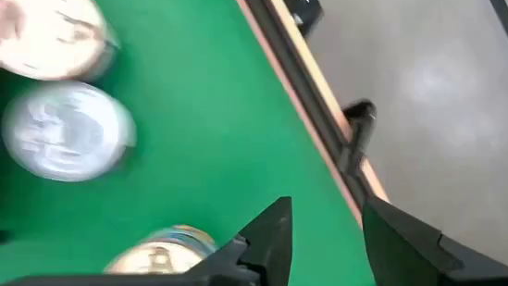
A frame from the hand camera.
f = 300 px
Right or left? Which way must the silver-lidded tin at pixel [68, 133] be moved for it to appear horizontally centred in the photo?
right
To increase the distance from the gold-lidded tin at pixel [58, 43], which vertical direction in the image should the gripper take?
down
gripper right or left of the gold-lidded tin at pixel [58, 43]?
right
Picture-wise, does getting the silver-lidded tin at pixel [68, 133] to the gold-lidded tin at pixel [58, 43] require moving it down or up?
up
